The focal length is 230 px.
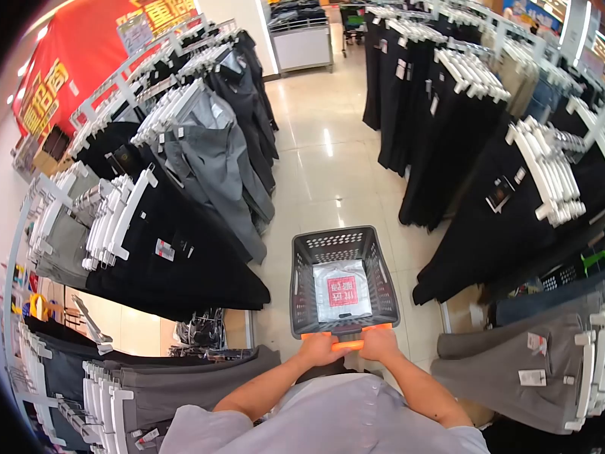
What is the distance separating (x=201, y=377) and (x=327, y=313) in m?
0.862

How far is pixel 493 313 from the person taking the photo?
3.272 feet

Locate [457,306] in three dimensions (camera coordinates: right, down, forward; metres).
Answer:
(0.947, 0.494, 1.142)

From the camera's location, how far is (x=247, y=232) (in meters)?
1.318

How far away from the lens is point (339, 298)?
1.310m

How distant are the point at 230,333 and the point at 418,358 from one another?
1199mm

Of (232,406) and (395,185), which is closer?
(232,406)

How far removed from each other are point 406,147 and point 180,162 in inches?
56.73

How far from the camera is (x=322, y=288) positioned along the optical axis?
134.5cm

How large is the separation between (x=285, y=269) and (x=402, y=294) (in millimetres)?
787

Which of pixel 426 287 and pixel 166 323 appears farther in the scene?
pixel 166 323

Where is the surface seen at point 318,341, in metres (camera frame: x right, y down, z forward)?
(0.033, 0.274, 0.509)

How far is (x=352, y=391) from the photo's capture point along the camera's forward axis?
0.341m

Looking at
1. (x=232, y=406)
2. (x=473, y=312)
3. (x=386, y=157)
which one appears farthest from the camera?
(x=386, y=157)

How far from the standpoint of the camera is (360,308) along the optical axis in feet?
4.152

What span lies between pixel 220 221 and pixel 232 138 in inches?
15.64

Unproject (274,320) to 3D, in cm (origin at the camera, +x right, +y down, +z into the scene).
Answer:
(-19.2, 60.9, 142.6)

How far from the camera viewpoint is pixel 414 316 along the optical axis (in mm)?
1205

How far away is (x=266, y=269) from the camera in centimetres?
157.9

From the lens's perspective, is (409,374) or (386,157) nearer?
(409,374)

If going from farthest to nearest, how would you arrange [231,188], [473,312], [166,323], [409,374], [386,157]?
[386,157], [166,323], [473,312], [231,188], [409,374]

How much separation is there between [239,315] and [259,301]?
0.177m

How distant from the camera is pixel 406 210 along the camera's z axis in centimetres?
135.6
